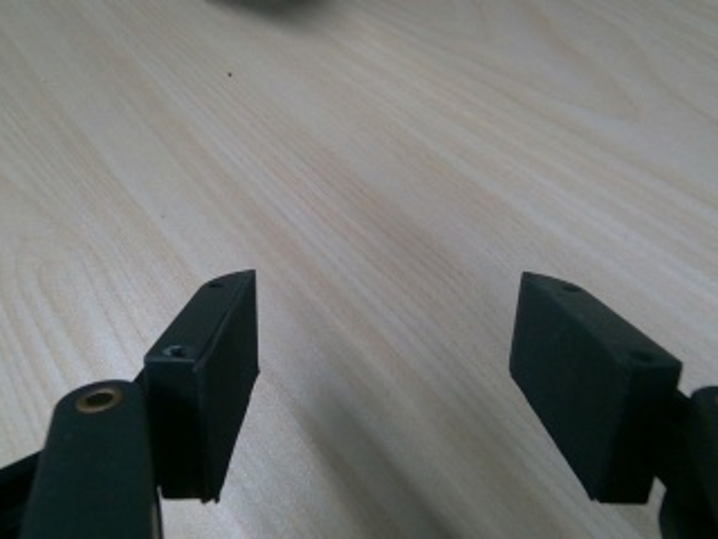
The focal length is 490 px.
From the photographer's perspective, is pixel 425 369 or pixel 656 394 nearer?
pixel 656 394

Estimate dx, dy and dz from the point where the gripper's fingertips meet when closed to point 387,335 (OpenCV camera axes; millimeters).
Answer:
(3, 11, 16)

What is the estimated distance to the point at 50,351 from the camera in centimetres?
13.6

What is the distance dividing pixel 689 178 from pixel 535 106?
0.05 metres

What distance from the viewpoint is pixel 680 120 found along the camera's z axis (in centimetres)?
14.9

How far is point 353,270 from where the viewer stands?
0.14 metres

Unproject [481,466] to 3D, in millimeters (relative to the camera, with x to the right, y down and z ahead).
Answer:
(28, 45, 114)

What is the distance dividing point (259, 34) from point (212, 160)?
5.9cm

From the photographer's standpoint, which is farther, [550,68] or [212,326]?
[550,68]

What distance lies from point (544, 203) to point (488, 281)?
30 mm

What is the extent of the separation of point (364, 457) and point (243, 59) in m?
0.14

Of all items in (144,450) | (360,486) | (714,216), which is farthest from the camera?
(714,216)

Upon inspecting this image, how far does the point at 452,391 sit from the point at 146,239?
0.333ft

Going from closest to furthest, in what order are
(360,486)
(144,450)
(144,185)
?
(144,450) → (360,486) → (144,185)

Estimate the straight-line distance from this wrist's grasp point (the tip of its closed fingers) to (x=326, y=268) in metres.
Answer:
0.03

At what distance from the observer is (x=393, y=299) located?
0.13 m

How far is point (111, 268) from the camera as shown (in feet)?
0.48

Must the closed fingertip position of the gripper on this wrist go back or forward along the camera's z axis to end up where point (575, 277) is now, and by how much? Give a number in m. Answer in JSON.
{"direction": "forward", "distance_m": 0.019}

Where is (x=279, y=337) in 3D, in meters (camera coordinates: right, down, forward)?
(-0.022, 0.019, 0.132)

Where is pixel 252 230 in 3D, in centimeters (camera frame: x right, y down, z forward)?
(-3.2, -1.2, 14.7)

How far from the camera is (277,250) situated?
0.14m

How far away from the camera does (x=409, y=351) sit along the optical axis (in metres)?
0.13

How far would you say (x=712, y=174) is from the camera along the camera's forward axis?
0.14 m

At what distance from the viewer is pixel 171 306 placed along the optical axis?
0.455 feet

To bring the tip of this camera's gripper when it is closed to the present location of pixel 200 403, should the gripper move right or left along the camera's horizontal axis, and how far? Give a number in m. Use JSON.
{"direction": "left", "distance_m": 0.025}

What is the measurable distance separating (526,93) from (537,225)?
0.05m

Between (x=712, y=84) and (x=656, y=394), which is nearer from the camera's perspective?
(x=656, y=394)
